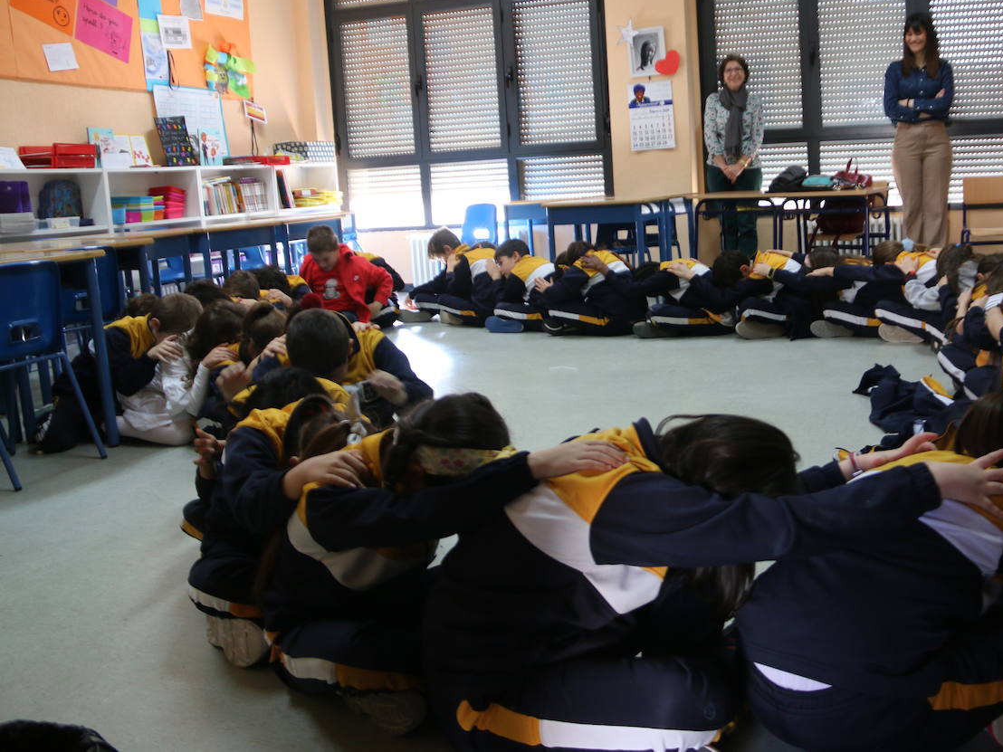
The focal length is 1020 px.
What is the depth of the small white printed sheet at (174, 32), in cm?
727.3
